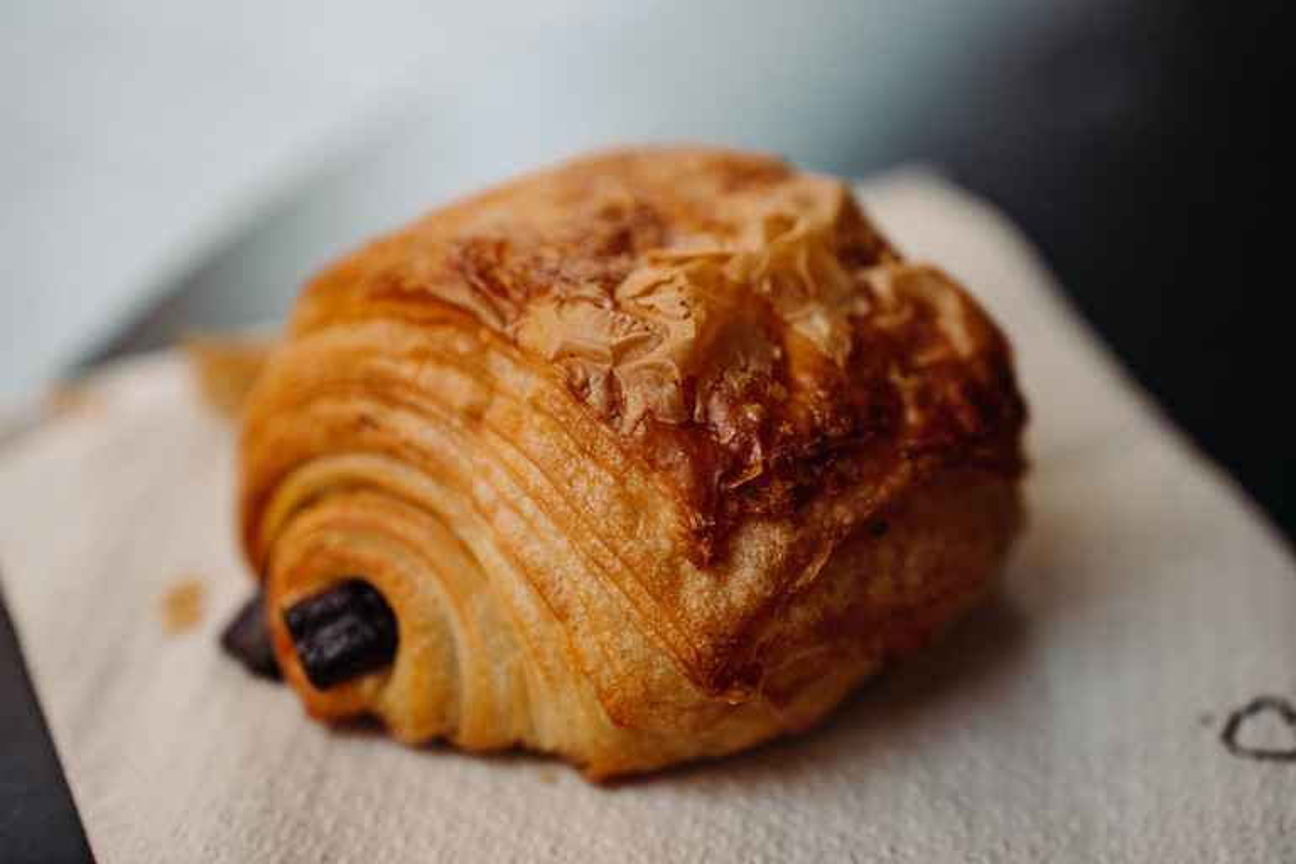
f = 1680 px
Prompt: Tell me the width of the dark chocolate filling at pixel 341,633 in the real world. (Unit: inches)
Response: 0.5 in

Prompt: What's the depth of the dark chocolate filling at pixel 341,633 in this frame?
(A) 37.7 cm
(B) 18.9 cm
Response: B

